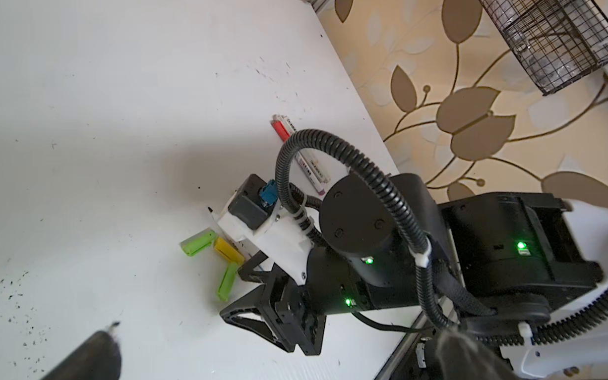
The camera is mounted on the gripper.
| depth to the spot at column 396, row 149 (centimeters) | 86 |
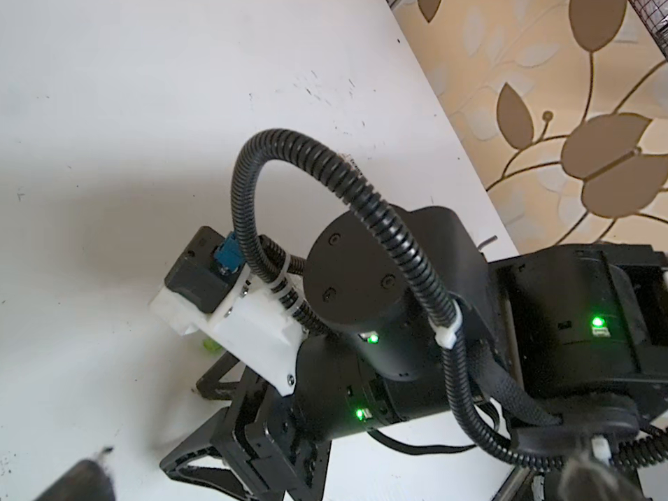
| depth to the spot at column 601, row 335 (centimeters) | 21 |
